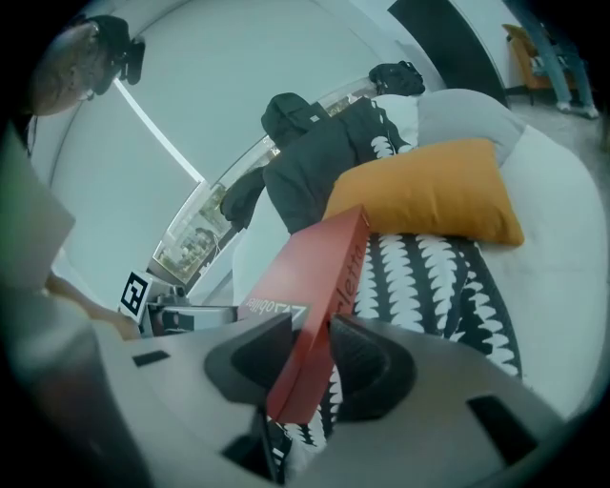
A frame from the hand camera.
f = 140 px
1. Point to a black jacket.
<315, 157>
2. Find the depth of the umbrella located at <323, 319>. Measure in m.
not in view
